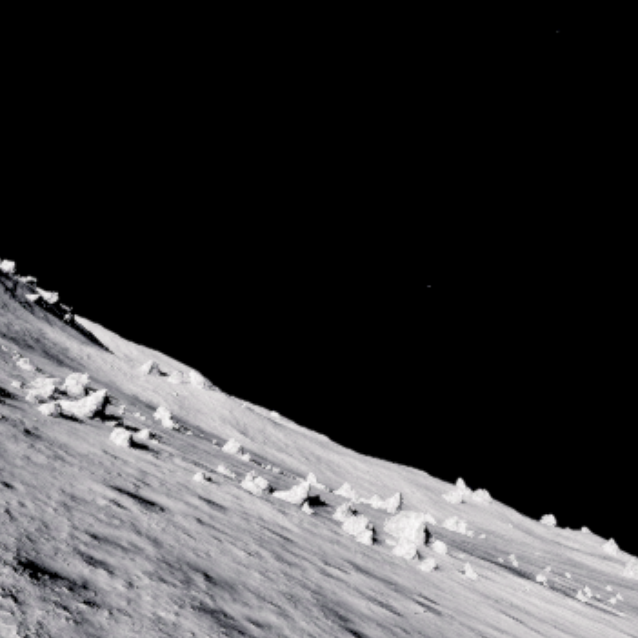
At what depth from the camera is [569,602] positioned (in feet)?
63.1

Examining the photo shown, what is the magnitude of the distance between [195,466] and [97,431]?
3.71 metres

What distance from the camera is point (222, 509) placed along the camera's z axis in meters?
14.9

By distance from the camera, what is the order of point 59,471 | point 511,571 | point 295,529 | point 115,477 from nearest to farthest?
point 59,471 → point 115,477 → point 295,529 → point 511,571

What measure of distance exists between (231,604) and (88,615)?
8.12ft

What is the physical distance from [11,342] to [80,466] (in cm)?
4944

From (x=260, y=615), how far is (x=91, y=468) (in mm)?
7636

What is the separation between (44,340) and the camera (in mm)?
80396

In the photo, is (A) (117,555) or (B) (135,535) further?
(B) (135,535)

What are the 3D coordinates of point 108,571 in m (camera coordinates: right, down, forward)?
(-2.72, 3.35, 7.54)

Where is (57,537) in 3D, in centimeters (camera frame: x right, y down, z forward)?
(-360, 310, 815)

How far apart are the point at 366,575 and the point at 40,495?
7.24 metres

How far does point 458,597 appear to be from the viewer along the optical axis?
14326 millimetres

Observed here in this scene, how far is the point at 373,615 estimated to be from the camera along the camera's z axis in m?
10.1

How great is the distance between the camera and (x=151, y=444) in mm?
24315

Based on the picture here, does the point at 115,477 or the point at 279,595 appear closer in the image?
the point at 279,595

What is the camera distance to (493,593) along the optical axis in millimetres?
16354

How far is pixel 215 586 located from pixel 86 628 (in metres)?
3.06

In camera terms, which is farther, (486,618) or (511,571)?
(511,571)

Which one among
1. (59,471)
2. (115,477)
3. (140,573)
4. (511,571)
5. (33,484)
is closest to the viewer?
(140,573)

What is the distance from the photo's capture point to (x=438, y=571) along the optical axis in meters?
16.8

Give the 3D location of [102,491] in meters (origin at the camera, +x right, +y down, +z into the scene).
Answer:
(-4.38, 3.64, 12.03)

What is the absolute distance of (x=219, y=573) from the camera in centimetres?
929
